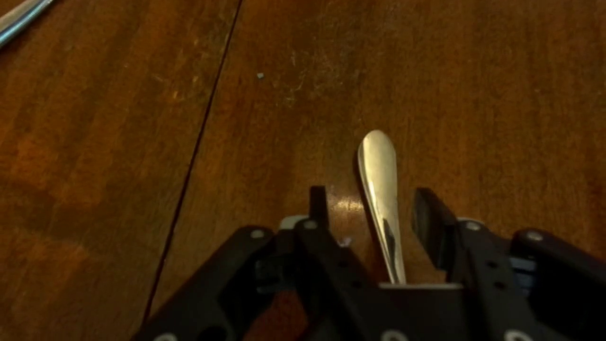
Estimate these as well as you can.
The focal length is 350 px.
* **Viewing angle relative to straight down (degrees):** 20 degrees
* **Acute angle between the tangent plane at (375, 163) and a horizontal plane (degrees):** 5 degrees
